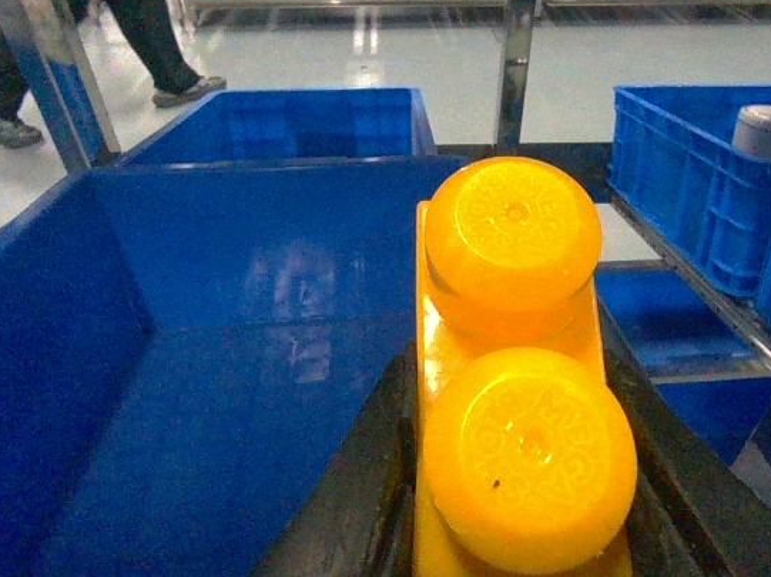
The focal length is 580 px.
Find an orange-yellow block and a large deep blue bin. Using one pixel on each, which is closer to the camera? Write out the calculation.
Orange-yellow block: pixel (526, 466), depth ≈ 6.4 cm
Large deep blue bin: pixel (193, 328), depth ≈ 56.5 cm
Comparison: 6.4 < 56.5
Closer to the camera: orange-yellow block
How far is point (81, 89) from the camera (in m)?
0.830
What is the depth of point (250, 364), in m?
0.525
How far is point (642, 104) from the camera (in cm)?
85.6
